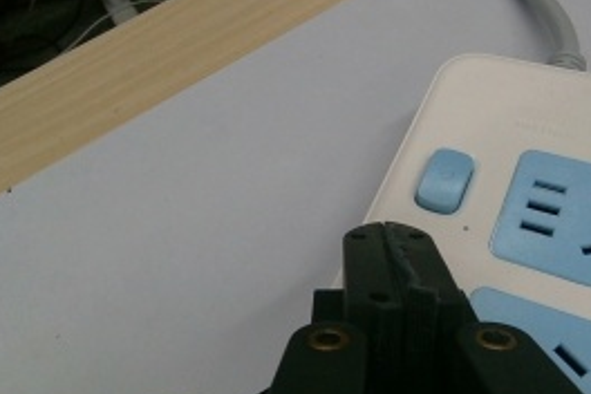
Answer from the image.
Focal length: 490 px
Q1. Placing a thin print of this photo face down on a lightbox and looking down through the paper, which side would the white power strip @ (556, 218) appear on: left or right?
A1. Left

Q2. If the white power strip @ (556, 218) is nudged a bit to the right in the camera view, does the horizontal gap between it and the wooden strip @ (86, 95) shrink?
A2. No

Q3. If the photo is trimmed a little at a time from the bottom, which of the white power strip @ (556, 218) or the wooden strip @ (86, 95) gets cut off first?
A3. The white power strip

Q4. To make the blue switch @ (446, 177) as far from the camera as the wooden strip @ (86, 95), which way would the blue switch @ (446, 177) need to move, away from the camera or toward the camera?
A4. Away from the camera

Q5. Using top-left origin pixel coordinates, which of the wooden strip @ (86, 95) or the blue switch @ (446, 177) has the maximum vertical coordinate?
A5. The blue switch

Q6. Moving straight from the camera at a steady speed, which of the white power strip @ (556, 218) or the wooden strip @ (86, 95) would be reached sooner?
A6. The white power strip

